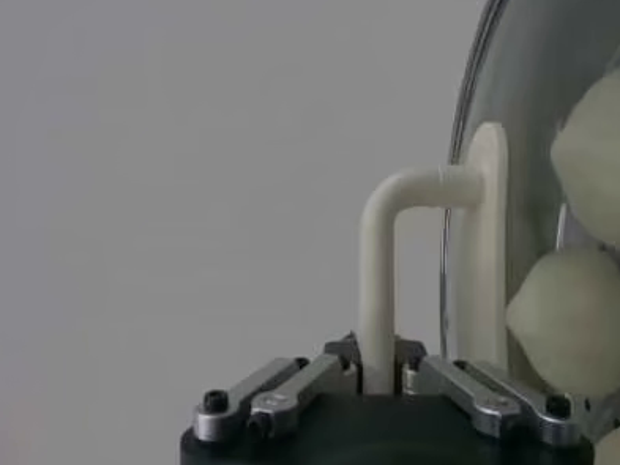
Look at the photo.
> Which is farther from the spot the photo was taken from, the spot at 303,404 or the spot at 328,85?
The spot at 328,85.
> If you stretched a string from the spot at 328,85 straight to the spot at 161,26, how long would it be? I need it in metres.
0.176 m.
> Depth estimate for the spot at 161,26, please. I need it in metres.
0.524 m.
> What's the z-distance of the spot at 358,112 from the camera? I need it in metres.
0.519 m.
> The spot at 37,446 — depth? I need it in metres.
0.526 m.
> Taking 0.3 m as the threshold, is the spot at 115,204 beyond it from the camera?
Yes.
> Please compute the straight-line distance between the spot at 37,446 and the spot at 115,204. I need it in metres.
0.247 m.
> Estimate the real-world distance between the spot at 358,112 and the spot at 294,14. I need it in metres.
0.116 m.
